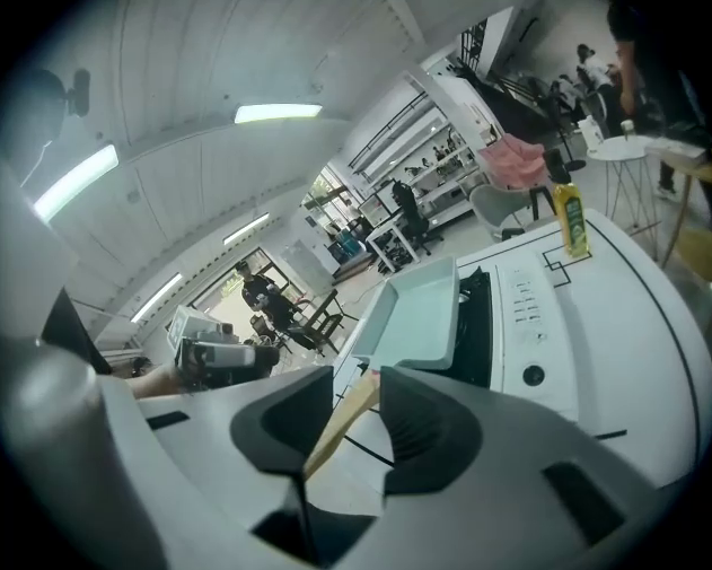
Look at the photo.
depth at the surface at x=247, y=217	3.23 m
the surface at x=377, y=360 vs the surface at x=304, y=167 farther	the surface at x=304, y=167
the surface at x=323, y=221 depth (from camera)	5.11 m
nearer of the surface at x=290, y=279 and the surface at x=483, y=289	the surface at x=483, y=289
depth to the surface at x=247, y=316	4.28 m
